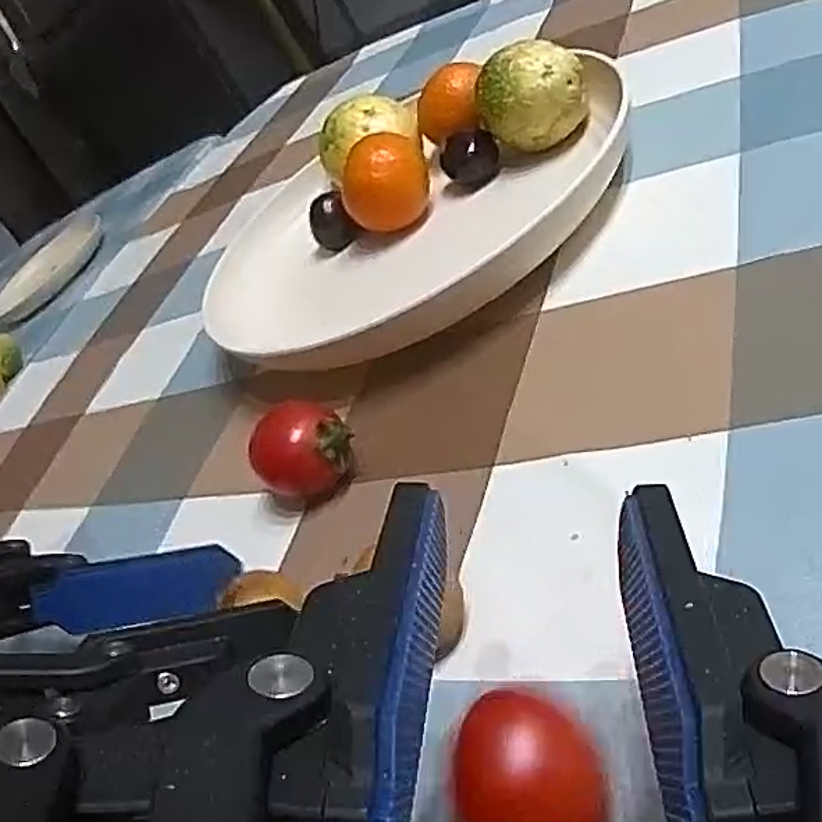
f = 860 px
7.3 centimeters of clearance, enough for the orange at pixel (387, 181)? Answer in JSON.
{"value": true}

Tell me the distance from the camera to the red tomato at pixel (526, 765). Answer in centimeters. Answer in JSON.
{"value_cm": 12.3}

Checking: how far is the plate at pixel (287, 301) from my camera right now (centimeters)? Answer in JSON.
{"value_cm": 36.2}

